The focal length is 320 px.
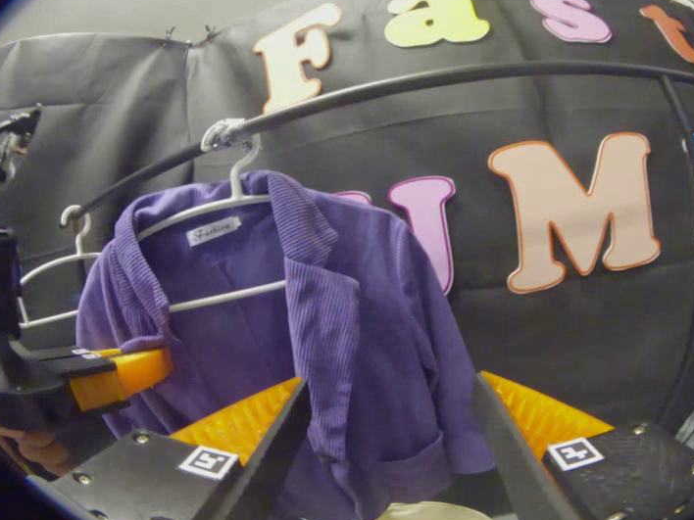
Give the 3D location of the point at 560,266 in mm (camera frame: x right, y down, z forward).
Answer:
(382, 17, 471)

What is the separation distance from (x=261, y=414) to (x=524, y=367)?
23.52 inches

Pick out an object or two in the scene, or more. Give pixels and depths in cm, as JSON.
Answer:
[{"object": "rail", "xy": [442, 77], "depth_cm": 21.9}, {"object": "purple jacket", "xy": [306, 322], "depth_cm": 28.5}]

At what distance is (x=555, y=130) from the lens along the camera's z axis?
440 mm

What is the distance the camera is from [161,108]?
0.680m

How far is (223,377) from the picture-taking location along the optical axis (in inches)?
10.68

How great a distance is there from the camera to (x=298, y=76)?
62.8cm

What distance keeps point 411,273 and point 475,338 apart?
11.60 inches

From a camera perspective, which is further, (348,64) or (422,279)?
(348,64)

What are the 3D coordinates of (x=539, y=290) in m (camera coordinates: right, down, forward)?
(0.353, 0.067, 0.498)

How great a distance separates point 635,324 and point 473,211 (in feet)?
1.471

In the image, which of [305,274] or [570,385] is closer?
[305,274]

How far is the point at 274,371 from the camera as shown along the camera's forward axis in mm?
301

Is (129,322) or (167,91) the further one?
(167,91)

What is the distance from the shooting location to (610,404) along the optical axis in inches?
17.51

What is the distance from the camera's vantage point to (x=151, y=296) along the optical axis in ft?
0.708

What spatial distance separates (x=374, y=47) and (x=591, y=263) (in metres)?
0.705

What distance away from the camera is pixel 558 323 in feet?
1.606
